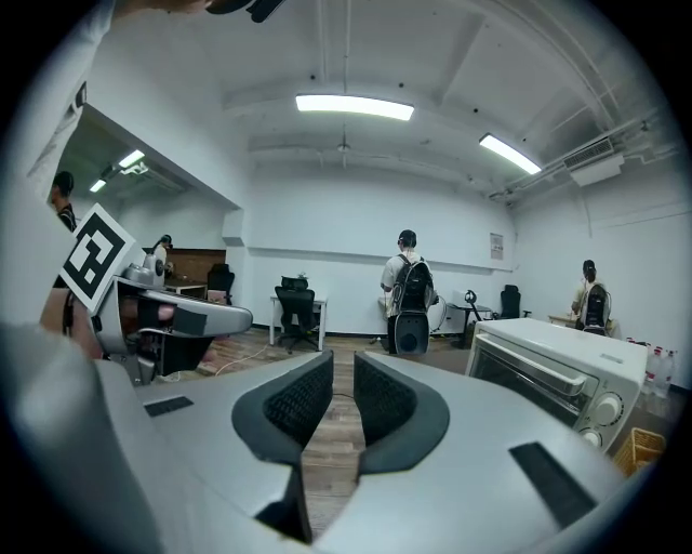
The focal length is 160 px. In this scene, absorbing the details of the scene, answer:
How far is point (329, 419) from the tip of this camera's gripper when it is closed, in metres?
1.437

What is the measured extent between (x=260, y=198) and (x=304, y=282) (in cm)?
196.0

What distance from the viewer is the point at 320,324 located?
90.30 inches

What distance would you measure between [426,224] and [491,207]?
179.6 centimetres

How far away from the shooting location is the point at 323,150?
2.234 meters

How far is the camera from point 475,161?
2165mm

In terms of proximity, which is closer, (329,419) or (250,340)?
(329,419)

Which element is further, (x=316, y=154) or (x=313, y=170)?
(x=313, y=170)

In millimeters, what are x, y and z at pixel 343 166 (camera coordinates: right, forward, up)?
(-51, 2529, 1842)

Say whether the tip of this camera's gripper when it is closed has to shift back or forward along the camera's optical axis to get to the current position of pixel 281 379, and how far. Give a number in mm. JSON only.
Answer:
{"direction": "back", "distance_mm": 39}

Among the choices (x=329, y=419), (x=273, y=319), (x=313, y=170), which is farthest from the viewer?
(x=313, y=170)

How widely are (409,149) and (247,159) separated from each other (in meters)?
2.791

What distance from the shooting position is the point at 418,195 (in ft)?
8.867

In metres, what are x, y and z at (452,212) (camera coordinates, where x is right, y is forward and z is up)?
(2.043, 2.727, 1.164)

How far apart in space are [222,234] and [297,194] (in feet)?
5.000

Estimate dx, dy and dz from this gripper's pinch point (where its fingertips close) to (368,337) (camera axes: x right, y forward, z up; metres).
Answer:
(0.394, 2.666, -1.078)

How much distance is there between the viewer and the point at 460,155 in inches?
84.31

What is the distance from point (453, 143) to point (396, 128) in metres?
0.981

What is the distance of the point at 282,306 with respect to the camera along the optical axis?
1975 millimetres

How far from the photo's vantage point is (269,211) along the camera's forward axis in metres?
2.647

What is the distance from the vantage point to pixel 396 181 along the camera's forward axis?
268.1 cm

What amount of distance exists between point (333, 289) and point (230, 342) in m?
1.834

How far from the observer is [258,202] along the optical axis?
2.638 meters

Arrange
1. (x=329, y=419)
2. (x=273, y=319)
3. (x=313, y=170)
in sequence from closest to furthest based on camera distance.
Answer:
(x=329, y=419) → (x=273, y=319) → (x=313, y=170)

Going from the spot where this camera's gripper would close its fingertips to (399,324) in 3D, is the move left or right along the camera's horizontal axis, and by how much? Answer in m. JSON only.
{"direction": "right", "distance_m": 0.467}

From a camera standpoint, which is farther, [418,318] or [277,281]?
[277,281]

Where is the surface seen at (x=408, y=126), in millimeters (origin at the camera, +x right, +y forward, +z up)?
(895, 1810, 2128)
